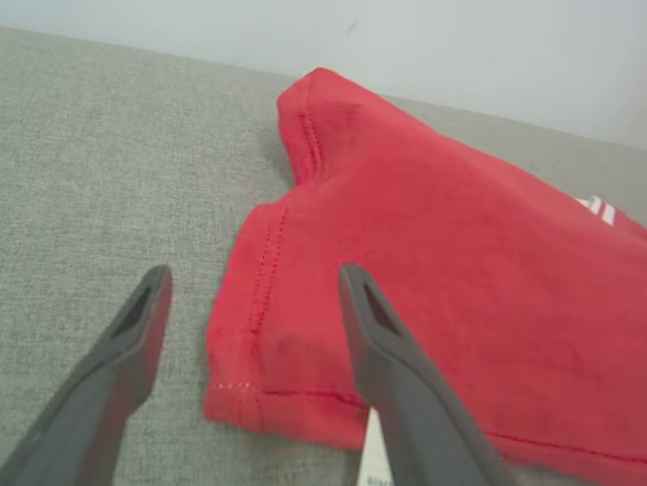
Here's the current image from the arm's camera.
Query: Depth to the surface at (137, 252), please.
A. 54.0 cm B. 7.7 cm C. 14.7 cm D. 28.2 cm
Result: C.
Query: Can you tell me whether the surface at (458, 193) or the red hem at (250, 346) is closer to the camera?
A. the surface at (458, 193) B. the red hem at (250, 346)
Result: B.
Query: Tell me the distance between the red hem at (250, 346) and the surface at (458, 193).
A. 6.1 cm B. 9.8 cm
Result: B.
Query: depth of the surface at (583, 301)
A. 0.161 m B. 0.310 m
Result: A.
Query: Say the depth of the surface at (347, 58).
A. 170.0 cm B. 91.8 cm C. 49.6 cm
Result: C.
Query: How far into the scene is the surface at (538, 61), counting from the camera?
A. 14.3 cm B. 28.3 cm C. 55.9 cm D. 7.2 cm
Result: C.
